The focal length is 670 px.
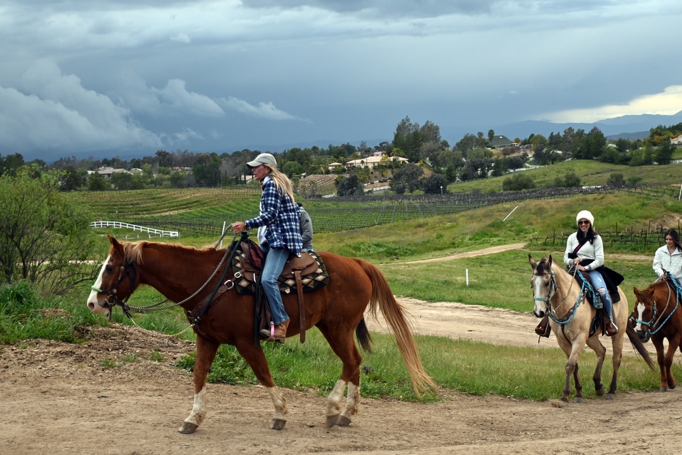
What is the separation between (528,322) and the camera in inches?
851

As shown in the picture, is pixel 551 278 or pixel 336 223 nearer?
pixel 551 278

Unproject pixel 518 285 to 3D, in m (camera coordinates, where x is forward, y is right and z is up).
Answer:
(29.21, 7.73, -2.55)

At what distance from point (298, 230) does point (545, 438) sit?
416 cm

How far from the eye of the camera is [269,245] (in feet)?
27.9

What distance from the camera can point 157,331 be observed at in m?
12.5

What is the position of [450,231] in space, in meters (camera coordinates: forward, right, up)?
(54.68, 8.93, -0.32)

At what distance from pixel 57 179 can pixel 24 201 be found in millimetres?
2452

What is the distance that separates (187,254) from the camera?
8372 mm

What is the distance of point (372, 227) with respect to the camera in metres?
60.9

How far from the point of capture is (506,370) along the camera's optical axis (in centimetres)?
1246

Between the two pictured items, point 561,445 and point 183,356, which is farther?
point 183,356

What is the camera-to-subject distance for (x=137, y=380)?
9837mm

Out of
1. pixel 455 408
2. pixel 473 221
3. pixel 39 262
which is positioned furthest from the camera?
pixel 473 221

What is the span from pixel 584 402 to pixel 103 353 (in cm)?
785

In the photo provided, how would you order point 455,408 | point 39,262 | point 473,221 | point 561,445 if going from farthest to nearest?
point 473,221, point 39,262, point 455,408, point 561,445

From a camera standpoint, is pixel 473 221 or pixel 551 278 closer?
pixel 551 278

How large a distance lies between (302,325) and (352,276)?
1.02 m

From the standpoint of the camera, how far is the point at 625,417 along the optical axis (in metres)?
10.1

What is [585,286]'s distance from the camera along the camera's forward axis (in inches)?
462

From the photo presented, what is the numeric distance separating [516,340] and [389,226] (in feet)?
134

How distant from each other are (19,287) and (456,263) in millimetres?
29171

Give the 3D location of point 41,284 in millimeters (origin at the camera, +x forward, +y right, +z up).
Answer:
(21018, -9213, -1763)
